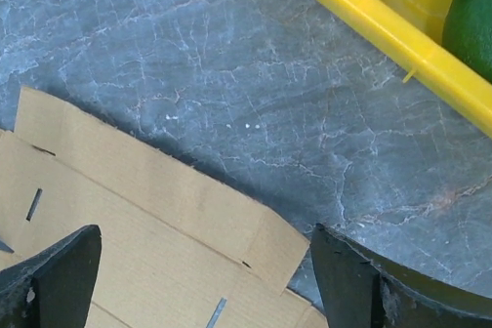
<question>Which direction, left or right, do you sweep the green fruit seen at (x=490, y=13) to get it closer to the gripper, as the camera sees it?</question>
<answer>Left</answer>
<question>To keep a napkin apart from the paper box seen at (x=153, y=237), which side of the photo, left or right, should it be placed on?</question>
<answer>Right</answer>
